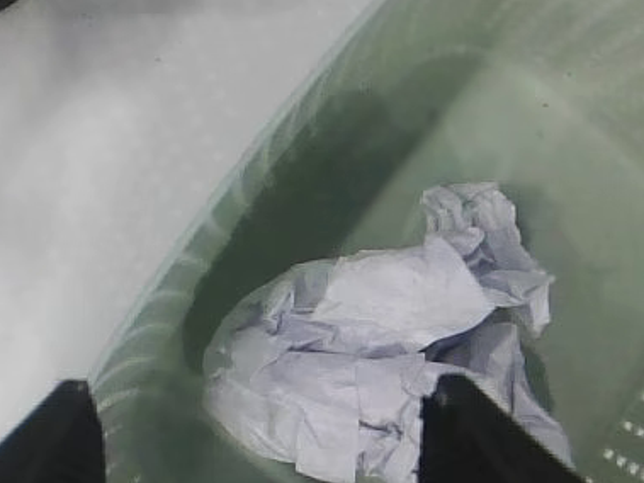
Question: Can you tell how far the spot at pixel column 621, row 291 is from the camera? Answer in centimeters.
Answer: 27.9 cm

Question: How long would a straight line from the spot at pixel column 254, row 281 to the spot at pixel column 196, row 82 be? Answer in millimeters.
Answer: 65 mm

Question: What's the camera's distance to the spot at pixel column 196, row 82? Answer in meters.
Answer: 0.259 m

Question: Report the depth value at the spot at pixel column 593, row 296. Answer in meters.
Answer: 0.277 m

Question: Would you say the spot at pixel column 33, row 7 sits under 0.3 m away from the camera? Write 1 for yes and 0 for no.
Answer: 1

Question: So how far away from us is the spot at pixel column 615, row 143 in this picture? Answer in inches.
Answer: 10.9 in

